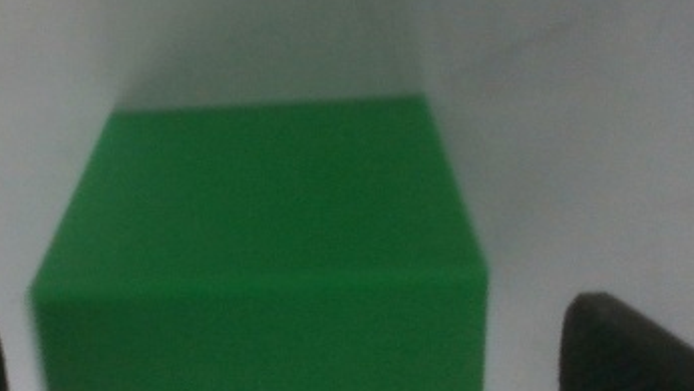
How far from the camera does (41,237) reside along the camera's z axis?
0.141 metres

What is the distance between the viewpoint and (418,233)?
0.370ft

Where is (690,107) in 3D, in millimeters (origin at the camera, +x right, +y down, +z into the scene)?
(51, -13, 139)

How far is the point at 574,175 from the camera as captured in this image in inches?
5.62

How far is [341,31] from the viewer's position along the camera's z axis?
0.131 m

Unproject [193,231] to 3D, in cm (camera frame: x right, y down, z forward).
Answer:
(-1.8, 0.4, 10.7)

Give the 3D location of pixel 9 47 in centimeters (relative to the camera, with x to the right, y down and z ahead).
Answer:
(-4.9, -2.2, 12.8)

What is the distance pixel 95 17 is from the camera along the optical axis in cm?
12.7

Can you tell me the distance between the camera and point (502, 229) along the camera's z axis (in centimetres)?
14.6

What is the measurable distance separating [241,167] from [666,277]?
0.074m

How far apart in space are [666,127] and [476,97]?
29mm

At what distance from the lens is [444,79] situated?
0.135m

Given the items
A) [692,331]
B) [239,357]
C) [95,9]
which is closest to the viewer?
[239,357]

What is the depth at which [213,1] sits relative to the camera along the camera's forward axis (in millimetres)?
127

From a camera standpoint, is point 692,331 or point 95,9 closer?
point 95,9

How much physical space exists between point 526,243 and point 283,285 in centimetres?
6.0

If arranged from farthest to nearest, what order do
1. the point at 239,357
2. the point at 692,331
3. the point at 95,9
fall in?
the point at 692,331 > the point at 95,9 > the point at 239,357

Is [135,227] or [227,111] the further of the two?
[227,111]

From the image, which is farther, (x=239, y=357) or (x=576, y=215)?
(x=576, y=215)

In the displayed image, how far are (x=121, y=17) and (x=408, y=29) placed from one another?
4.1 cm

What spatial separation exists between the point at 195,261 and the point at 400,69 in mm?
48

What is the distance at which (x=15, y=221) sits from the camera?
0.140 metres
